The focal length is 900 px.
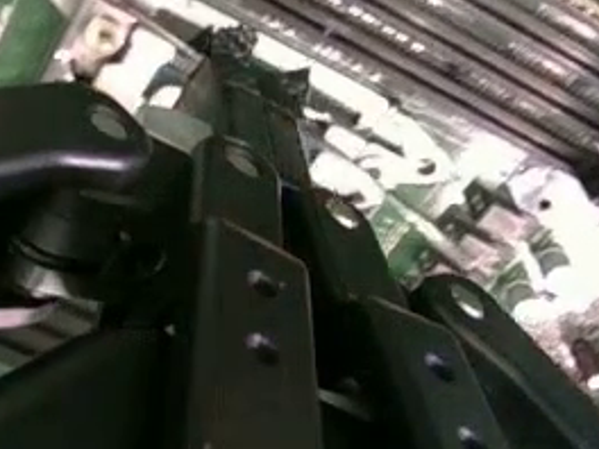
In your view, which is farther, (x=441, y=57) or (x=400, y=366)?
(x=441, y=57)

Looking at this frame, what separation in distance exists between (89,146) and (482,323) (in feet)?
0.179

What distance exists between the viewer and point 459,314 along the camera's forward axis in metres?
0.119

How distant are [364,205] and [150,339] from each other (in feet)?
0.437

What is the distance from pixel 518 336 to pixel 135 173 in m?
0.053

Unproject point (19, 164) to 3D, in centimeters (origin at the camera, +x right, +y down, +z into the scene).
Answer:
(-3.0, -0.6, 9.4)

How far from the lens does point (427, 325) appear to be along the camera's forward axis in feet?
0.341

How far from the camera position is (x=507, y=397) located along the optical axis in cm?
11.1

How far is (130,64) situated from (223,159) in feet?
0.262

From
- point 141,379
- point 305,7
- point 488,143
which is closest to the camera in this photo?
point 141,379

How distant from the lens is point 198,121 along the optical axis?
136 mm

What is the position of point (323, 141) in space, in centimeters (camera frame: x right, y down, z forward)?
(0.5, -1.9, 20.4)

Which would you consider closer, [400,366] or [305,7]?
[400,366]

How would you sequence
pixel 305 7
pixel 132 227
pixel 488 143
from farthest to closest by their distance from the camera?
pixel 488 143 → pixel 305 7 → pixel 132 227

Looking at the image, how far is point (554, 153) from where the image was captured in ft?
0.699

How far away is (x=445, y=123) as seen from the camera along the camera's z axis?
0.690 feet

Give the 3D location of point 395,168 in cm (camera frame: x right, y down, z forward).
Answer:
(2.2, -1.3, 21.5)

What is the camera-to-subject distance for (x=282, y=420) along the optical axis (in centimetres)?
7.7

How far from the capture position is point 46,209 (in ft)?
0.334

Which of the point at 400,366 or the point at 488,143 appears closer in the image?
the point at 400,366

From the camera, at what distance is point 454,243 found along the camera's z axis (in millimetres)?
226

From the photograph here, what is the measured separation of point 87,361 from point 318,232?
0.145 feet
